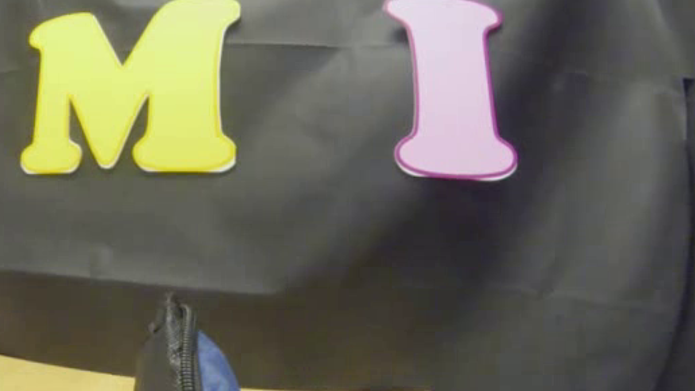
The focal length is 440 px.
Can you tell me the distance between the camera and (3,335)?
0.500 metres

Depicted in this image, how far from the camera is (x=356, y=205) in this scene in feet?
1.890

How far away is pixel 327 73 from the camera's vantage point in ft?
1.946

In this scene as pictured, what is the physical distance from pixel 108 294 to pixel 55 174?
23.2 cm

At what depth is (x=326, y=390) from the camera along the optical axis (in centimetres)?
60.0

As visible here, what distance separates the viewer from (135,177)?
56.7 centimetres

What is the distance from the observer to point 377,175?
576 millimetres

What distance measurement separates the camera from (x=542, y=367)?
572 mm

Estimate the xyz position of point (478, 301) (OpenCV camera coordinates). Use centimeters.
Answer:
(20.1, 16.7, 60.0)

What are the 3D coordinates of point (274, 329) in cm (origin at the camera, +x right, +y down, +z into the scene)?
(-10.0, 21.5, 57.2)

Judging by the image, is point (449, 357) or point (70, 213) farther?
point (449, 357)

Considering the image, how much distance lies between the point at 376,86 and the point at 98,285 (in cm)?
51.3

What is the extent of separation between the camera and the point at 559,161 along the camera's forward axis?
58.7 centimetres

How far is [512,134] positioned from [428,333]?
0.349 meters

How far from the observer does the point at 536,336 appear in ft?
1.911

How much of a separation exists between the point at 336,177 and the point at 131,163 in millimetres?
298

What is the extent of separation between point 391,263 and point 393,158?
162mm

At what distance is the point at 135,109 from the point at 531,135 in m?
0.577

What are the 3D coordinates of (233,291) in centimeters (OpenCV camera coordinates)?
(-15.5, 14.9, 55.7)
